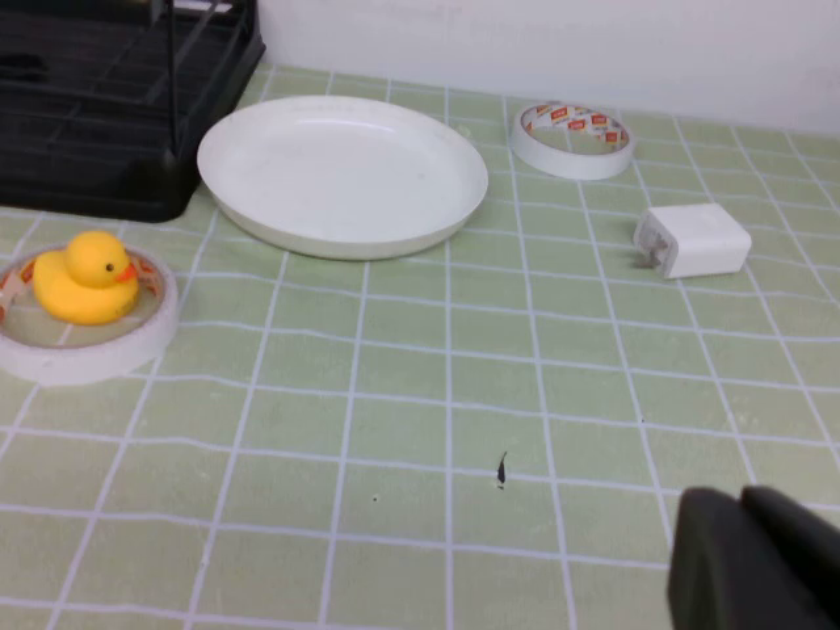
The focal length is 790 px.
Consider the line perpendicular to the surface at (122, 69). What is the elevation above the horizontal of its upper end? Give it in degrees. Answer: 88
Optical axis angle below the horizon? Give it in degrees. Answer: 39
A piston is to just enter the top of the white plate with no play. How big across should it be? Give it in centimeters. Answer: 17.8
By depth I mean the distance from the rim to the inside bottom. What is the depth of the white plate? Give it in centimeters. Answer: 1.5
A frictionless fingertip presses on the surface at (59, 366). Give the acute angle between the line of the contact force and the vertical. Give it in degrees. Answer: 73
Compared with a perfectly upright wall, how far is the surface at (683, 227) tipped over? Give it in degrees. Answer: 89
